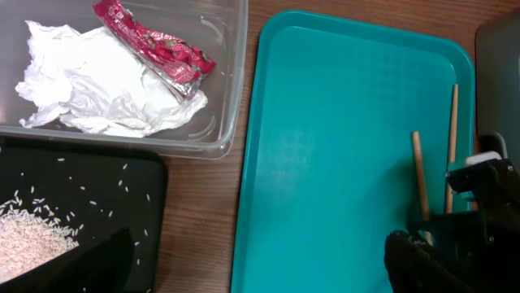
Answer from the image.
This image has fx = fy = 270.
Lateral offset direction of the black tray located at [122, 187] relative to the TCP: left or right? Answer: The lateral correction needed for the black tray located at [122, 187] is to the left.
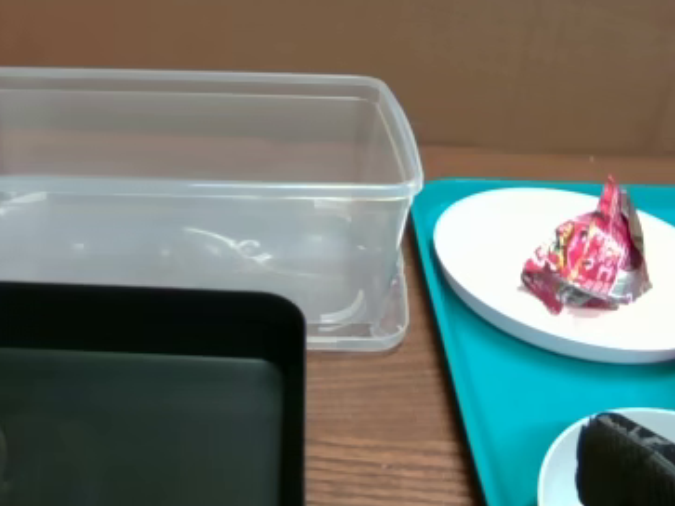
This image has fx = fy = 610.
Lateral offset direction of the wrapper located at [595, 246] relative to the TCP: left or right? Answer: The lateral correction needed for the wrapper located at [595, 246] is to the right.
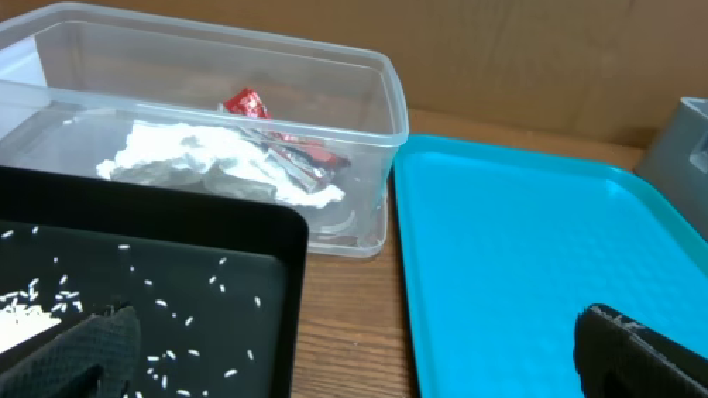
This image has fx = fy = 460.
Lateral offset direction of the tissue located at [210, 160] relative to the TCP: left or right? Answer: The lateral correction needed for the tissue located at [210, 160] is to the left.
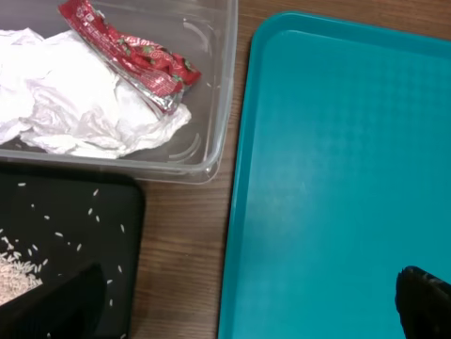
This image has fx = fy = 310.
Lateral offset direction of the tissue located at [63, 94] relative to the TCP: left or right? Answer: The lateral correction needed for the tissue located at [63, 94] is to the left.
